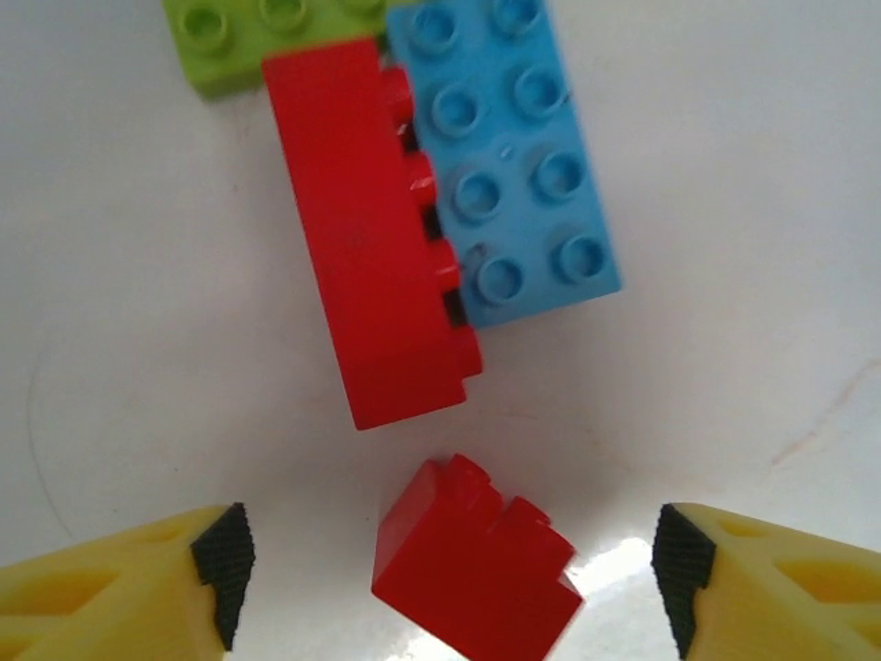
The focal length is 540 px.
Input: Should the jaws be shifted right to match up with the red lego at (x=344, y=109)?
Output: No
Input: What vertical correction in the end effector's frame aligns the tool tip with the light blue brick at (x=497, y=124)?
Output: You'd move 6.3 cm up.
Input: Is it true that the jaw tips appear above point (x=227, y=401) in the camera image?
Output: No.
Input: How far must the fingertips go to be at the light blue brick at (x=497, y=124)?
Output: The gap is 7.5 cm.
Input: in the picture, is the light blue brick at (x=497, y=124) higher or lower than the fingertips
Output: The light blue brick at (x=497, y=124) is higher in the picture.
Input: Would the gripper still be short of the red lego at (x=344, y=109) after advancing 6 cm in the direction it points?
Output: No
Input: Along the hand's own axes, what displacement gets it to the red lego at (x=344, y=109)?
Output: Move 1.8 cm left, 6.6 cm up and 2.6 cm forward.
